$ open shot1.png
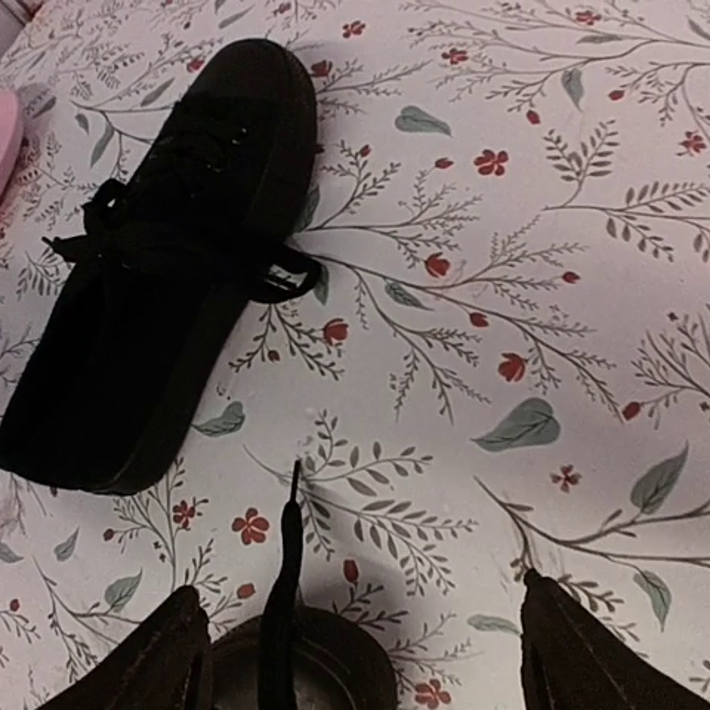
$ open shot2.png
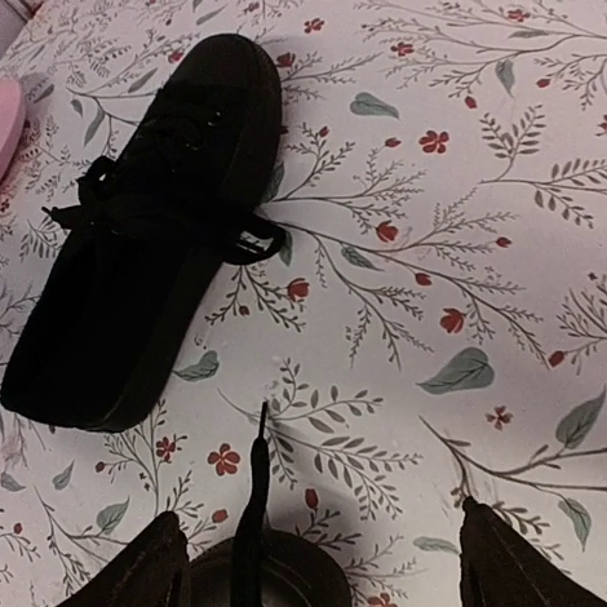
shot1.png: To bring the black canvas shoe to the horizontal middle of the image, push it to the right.
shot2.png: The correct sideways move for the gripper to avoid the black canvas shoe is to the right.
